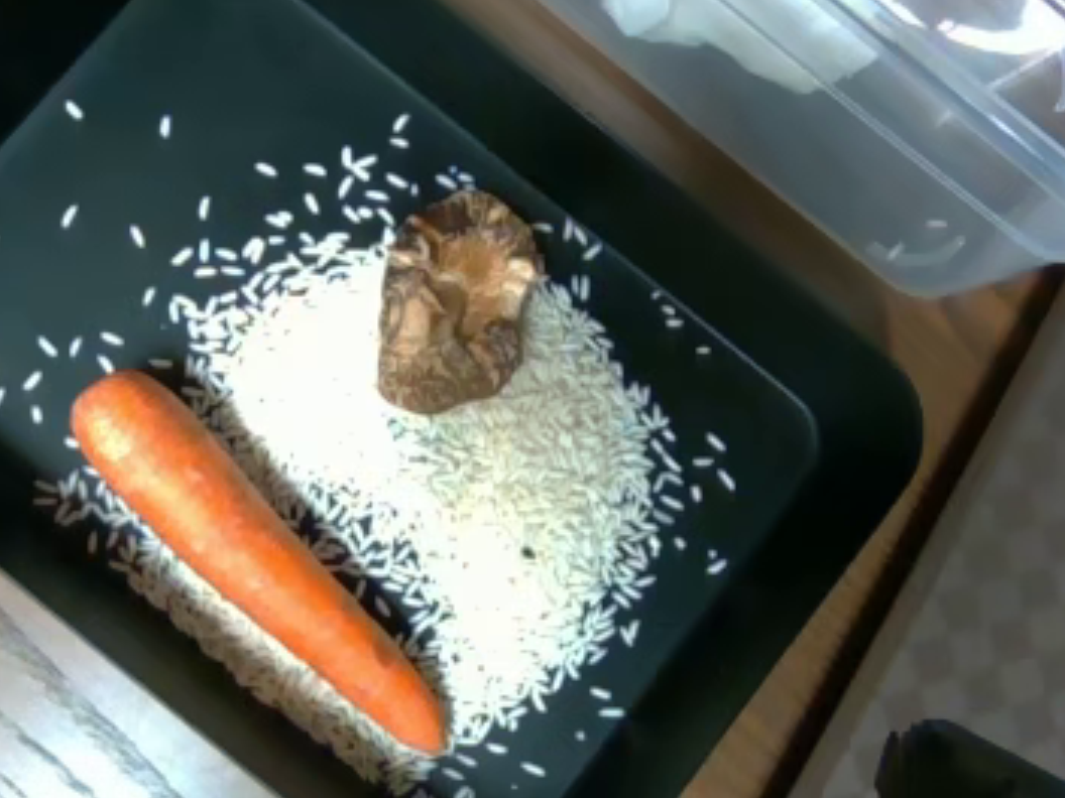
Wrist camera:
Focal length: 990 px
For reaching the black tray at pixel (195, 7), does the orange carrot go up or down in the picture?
Up.
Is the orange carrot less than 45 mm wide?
Yes.
